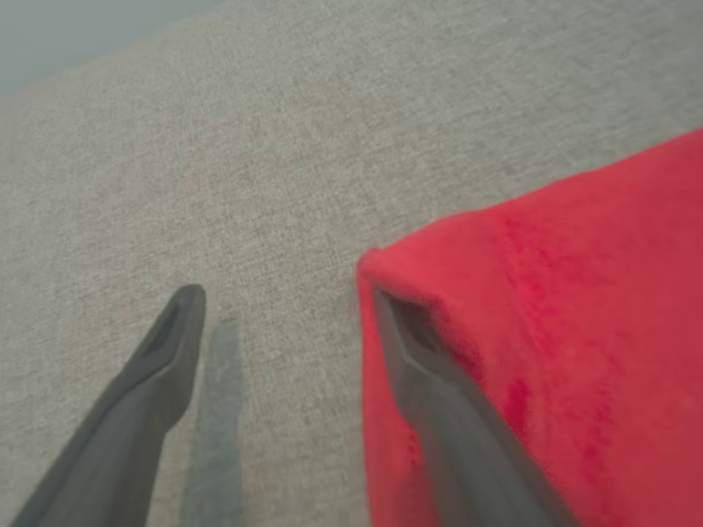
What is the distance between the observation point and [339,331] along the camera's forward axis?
0.345ft

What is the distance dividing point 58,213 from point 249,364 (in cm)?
10.8

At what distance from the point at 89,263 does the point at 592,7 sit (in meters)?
0.192

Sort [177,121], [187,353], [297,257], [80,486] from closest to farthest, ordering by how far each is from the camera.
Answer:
[80,486], [187,353], [297,257], [177,121]

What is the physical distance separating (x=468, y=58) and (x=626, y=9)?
5.4 centimetres

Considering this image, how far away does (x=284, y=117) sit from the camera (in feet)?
0.493

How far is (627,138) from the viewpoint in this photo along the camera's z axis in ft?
0.387

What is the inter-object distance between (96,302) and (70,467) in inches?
3.14

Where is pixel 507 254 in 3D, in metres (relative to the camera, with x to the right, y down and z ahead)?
(0.035, -0.002, 0.104)

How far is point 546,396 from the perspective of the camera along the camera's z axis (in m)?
0.090

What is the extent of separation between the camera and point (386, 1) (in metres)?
0.182

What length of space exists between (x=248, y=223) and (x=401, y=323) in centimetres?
6.3

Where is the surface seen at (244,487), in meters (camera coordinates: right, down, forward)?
(-0.023, 0.049, 0.093)

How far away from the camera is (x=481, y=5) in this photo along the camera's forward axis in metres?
0.162

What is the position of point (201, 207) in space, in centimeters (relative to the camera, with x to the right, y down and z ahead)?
(-4.9, -1.8, 13.5)

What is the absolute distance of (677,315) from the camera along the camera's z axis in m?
0.093

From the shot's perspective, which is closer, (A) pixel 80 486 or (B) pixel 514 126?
(A) pixel 80 486

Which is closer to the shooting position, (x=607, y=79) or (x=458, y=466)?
(x=458, y=466)

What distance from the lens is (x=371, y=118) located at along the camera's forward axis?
0.140 meters

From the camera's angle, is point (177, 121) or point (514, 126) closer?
point (514, 126)

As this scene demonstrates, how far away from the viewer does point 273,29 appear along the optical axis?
0.627 feet

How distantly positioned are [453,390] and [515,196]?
0.061 meters

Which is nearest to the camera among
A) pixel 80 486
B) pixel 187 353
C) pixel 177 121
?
pixel 80 486
